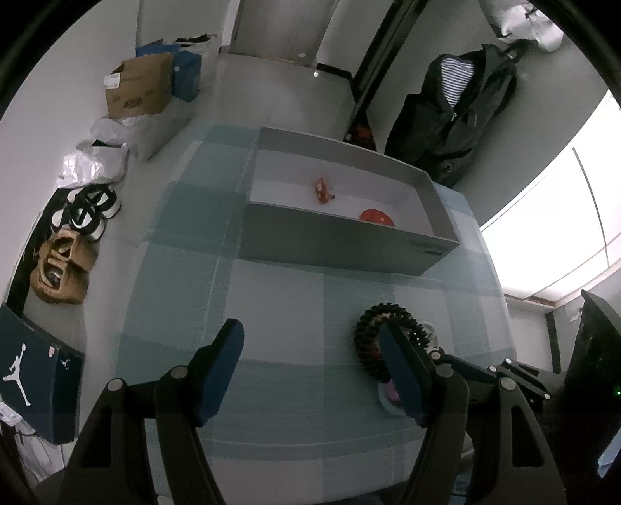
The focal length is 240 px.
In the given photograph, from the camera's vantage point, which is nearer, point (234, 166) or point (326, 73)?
point (234, 166)

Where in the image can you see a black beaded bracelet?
(372, 338)

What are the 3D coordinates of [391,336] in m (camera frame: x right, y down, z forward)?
(0.035, 0.032, 0.098)

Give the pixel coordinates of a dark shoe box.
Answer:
[35, 373]

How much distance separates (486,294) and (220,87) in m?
1.614

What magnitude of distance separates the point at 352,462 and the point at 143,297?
192 millimetres

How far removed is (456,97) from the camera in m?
0.344

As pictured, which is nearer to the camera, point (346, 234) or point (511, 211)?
point (346, 234)

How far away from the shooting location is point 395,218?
258 mm

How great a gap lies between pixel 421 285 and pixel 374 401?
127mm

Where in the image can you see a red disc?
[376, 217]

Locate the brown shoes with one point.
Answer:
(62, 267)

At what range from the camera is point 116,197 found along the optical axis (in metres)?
0.547

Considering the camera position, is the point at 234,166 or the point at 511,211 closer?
the point at 234,166

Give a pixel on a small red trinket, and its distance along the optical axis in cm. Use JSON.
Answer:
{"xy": [323, 190], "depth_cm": 22.5}

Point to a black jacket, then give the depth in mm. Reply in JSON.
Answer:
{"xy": [454, 124], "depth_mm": 382}

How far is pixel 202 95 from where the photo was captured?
39.67 inches

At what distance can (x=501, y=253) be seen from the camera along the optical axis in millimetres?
512

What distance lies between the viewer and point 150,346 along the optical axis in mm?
128

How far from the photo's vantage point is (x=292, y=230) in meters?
0.155

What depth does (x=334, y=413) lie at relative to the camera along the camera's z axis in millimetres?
145

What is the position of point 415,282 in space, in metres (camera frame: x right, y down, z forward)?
(0.107, 0.018, 0.226)

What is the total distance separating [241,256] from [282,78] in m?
1.853
